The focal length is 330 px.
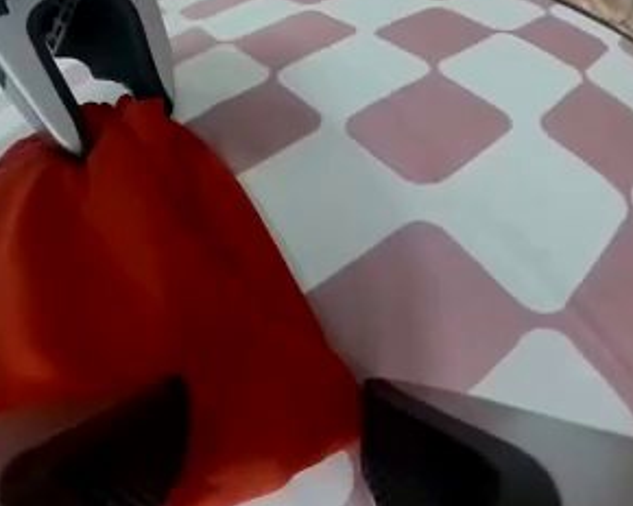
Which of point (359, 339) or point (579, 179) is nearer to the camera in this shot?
point (359, 339)

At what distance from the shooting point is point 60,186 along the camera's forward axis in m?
0.115

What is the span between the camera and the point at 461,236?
142 millimetres

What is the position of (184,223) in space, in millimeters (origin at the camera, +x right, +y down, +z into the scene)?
(-49, -11, 116)

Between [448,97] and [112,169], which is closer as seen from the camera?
[112,169]

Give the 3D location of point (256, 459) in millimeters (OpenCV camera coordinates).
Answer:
(-17, 65, 94)

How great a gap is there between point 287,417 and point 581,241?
14.7cm

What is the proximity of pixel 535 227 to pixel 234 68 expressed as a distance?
0.730 ft

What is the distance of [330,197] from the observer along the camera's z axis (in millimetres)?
157

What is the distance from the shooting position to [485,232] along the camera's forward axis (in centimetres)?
14.1

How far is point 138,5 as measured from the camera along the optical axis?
147 millimetres

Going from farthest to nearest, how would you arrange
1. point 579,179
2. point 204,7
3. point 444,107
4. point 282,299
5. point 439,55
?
point 204,7, point 439,55, point 444,107, point 579,179, point 282,299

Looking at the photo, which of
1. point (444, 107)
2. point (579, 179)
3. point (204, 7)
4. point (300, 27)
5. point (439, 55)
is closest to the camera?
point (579, 179)

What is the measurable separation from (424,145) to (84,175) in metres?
0.167

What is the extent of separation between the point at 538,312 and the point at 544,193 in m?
0.062

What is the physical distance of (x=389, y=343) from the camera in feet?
0.410

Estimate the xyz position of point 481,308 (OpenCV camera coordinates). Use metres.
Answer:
(0.066, 0.023, 0.127)

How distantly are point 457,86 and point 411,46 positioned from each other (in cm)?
5.5

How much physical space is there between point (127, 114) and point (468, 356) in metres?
0.204

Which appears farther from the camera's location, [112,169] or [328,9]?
[328,9]

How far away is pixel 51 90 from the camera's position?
122 millimetres

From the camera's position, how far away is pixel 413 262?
13.9cm

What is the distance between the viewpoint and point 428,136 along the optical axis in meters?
0.170
